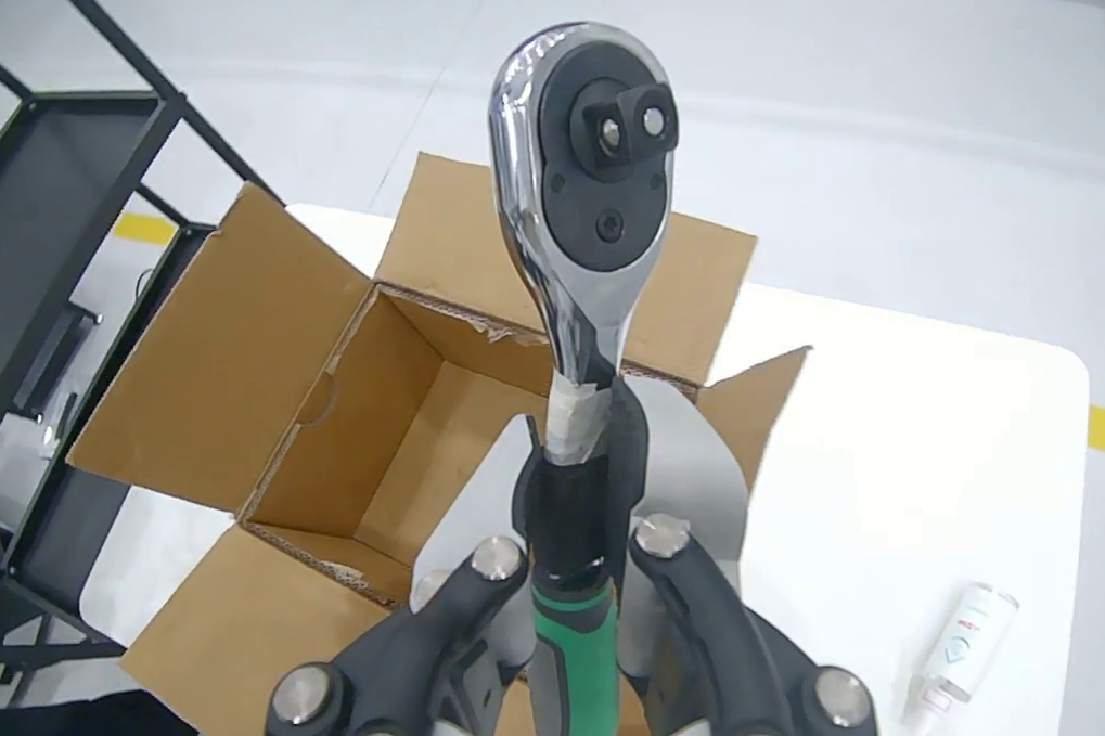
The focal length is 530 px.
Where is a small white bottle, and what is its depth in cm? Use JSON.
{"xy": [959, 650], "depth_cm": 40.5}
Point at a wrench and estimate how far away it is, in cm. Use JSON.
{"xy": [579, 180], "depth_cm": 9.7}
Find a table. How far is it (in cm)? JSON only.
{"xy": [947, 452], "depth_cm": 48.8}
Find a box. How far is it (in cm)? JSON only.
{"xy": [351, 408], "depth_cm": 46.8}
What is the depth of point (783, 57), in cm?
154.0
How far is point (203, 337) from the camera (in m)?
0.36
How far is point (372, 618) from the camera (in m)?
0.36
